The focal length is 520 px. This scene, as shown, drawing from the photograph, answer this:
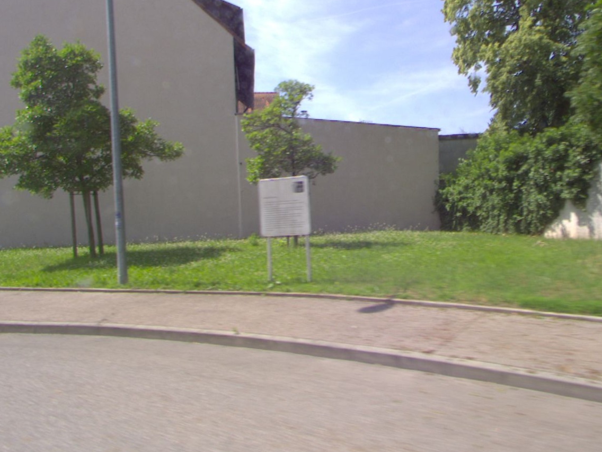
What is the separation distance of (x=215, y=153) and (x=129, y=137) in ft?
20.6

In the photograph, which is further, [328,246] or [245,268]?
[328,246]

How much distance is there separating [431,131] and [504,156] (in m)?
5.40

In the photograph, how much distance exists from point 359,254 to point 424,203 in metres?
10.8

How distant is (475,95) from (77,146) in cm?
1953

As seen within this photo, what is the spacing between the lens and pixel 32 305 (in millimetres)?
8419

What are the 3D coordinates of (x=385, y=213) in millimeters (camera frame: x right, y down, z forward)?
(3304, -461, 19995)

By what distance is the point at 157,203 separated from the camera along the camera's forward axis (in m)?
18.6

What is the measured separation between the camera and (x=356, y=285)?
7.92 meters

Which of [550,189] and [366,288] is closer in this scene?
[366,288]

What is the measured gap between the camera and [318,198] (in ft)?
63.2

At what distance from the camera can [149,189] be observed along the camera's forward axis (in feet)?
60.9

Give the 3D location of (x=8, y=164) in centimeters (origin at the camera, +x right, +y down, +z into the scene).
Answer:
(-622, -129, 1172)

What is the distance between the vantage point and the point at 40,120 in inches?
459

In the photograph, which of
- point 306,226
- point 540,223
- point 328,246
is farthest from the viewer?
point 540,223

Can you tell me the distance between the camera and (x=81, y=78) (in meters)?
12.2

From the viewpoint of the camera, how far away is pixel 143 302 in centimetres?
815

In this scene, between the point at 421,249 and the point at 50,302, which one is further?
the point at 421,249

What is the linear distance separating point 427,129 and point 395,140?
4.98 feet

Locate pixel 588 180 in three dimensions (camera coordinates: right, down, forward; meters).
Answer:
(7.19, -1.09, 12.40)

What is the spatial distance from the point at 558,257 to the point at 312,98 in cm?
759

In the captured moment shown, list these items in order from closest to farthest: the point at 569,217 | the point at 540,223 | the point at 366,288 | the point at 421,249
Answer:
1. the point at 366,288
2. the point at 421,249
3. the point at 569,217
4. the point at 540,223

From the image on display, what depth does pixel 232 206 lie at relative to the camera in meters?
18.8
